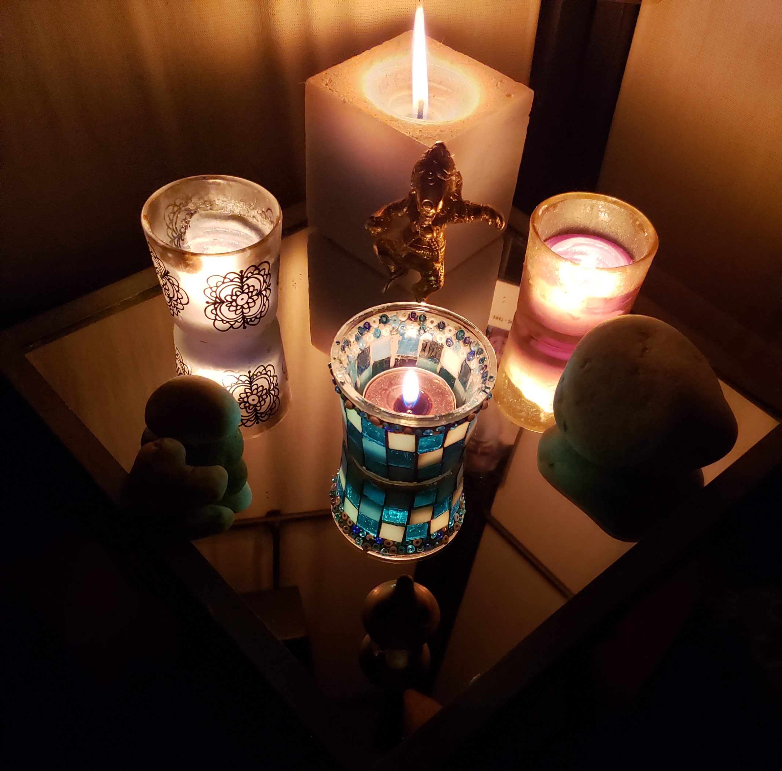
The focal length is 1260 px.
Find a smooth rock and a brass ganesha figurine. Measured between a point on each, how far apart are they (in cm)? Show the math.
Smooth rock: pixel (643, 399), depth ≈ 52.9 cm
Brass ganesha figurine: pixel (425, 221), depth ≈ 57.5 cm
Gap in the image plane ≈ 12.1 cm
Depth gap = 57.5 − 52.9 = 4.6 cm
Distance = √(gap in the image plane² + depth gap²) = √(12.1² + 4.6²) = 12.9 cm
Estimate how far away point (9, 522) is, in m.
0.669
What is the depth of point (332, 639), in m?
0.527
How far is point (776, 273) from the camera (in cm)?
67.7
